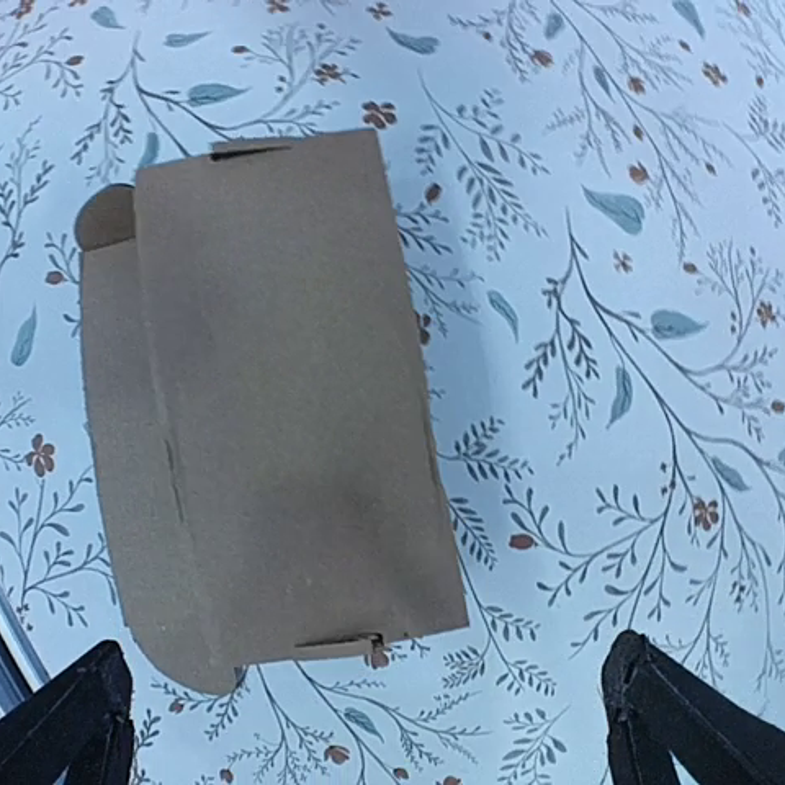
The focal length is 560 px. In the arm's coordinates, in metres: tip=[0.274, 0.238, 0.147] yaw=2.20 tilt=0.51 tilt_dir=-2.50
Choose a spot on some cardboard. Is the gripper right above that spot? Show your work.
Cardboard: at (272, 497)
Going straight down, the gripper lands at: (368, 571)
Gap right in the image ≈ -0.030 m
Gap up in the image ≈ 0.025 m
Image right, in the arm's axes = (cos(yaw), sin(yaw)) = (cos(2.20), sin(2.20)) = (-0.589, 0.808)
Image up, in the arm's axes = (-sin(yaw), cos(yaw)) = (-0.808, -0.589)
Move = gap right × image right + gap up × image up = -0.030 × (-0.589, 0.808) + 0.025 × (-0.808, -0.589) = (-0.003, -0.039) m
Target = tip + move = (0.274, 0.238) + (-0.003, -0.039) = (0.271, 0.199) m
Distance to move = √((-0.003)² + (-0.039)²) = 0.039 m
Lined up (within 0.02 m)? 0.039 ≥ 0.02, so no
